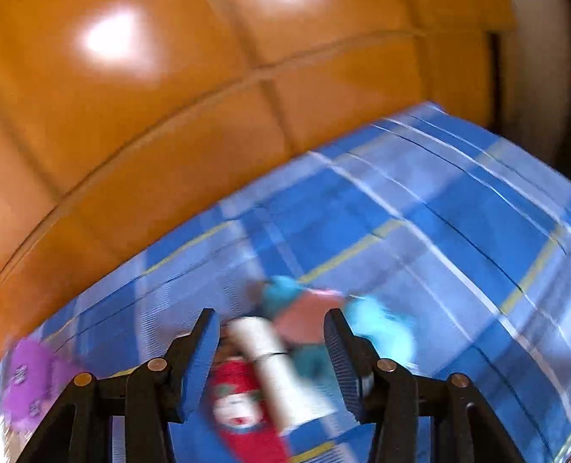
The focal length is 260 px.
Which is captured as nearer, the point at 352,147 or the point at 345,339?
the point at 345,339

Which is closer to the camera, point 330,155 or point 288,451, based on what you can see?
point 288,451

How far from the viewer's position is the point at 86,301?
14.68 inches

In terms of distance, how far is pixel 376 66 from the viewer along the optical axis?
42.1 centimetres

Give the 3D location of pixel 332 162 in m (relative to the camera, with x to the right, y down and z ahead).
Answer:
(0.078, -0.113, 0.411)

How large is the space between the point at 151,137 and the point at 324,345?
1.200ft

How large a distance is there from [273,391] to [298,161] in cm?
36.9

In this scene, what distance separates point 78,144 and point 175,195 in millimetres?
193

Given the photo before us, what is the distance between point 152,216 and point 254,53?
32.2 centimetres

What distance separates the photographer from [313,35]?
0.348 m

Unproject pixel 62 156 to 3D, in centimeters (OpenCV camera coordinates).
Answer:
(-34.1, -12.2, 28.2)

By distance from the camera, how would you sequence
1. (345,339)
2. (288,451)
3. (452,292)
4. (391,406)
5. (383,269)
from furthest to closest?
(383,269) > (452,292) > (288,451) > (345,339) > (391,406)

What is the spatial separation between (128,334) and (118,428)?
0.137 meters

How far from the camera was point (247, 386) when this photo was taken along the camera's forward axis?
7.22 inches

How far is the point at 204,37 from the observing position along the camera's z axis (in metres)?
0.289

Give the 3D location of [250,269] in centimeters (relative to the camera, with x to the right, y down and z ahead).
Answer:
(-4.2, 4.5, 31.0)

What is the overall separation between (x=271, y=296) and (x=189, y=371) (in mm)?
174

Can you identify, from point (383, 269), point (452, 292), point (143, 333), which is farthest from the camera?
point (143, 333)

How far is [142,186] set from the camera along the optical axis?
37.8 cm

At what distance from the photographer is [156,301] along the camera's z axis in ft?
1.049

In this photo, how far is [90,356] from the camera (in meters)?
0.280

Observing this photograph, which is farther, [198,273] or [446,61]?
[446,61]

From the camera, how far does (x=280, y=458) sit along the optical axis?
0.467ft
